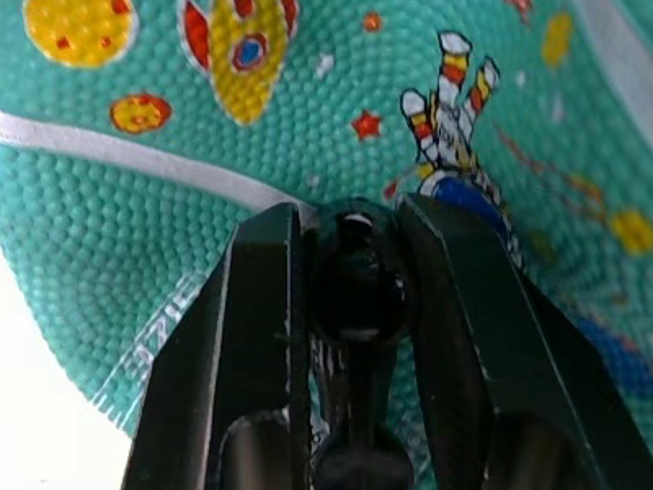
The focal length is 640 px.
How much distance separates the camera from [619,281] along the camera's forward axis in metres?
0.076

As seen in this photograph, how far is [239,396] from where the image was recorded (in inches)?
2.47

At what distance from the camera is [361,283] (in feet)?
0.296

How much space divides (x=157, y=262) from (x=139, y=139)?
0.020 meters

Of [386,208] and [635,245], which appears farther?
[386,208]

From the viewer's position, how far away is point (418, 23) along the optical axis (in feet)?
0.293

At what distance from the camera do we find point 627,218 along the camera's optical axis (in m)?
0.071

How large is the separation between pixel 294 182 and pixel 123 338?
36 millimetres

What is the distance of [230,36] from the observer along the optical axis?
0.083 meters

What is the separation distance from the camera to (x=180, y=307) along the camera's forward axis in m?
0.099

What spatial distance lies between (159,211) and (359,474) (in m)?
0.047

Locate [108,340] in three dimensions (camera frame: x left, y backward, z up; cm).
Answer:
(3.4, -9.9, -1.5)

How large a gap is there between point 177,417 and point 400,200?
48 millimetres

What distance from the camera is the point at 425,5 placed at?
0.088 m

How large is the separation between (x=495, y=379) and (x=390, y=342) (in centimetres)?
2.7

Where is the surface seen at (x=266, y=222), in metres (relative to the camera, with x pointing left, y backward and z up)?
(0.008, -0.085, 0.003)

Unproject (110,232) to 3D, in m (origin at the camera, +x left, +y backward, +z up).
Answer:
(0.031, -0.089, 0.002)

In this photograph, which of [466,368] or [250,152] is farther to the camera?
[250,152]

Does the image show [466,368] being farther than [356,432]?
No

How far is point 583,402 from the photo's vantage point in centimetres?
6.5

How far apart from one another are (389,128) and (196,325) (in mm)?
46
